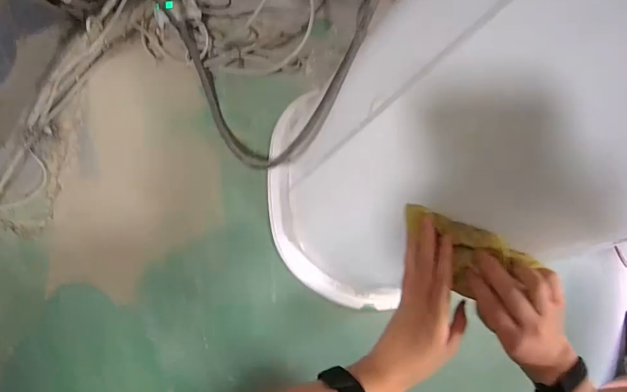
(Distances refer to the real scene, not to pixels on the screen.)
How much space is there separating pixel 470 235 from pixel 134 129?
518 mm

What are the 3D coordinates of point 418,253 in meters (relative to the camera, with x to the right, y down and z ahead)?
(0.098, 0.054, 0.362)

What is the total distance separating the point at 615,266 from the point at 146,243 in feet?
5.050

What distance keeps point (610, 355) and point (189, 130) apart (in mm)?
1470

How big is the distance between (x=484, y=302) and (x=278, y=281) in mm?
368

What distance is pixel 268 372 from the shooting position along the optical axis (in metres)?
0.576

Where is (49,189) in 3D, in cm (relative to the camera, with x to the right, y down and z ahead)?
(-40.3, -1.0, 51.2)

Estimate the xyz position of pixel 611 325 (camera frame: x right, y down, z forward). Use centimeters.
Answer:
(107.7, 46.8, 107.8)

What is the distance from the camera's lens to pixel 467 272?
33.2cm

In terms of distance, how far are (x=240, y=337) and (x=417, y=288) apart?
321 millimetres

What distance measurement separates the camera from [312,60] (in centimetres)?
76.3

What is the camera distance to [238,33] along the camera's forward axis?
27.74 inches

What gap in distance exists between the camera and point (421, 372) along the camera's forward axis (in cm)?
33.4

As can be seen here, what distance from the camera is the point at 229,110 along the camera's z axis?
678 millimetres

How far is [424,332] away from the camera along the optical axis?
33.4cm

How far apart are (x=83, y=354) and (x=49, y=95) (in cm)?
40.6

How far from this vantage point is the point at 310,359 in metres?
0.609

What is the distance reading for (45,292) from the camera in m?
0.455
